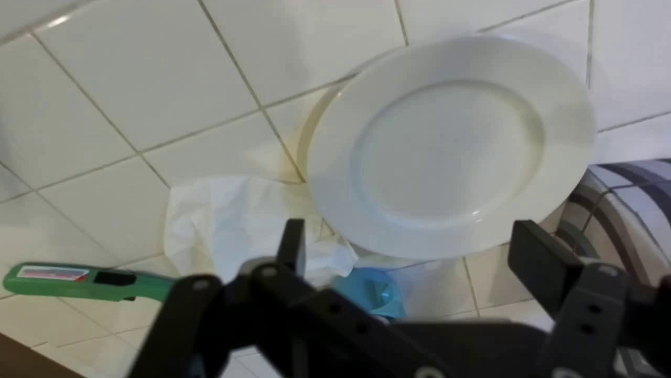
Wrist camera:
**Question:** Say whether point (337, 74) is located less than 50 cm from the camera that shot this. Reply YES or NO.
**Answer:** YES

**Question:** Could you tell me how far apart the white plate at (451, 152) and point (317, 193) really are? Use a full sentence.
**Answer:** From the white plate at (451, 152) to point (317, 193) it is 11.0 cm.

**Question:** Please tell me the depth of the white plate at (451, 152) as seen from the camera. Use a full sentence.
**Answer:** In this image, the depth of the white plate at (451, 152) is roughly 29.9 cm.

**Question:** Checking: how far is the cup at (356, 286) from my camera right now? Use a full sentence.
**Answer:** The range from the camera to the cup at (356, 286) is 38.0 cm.

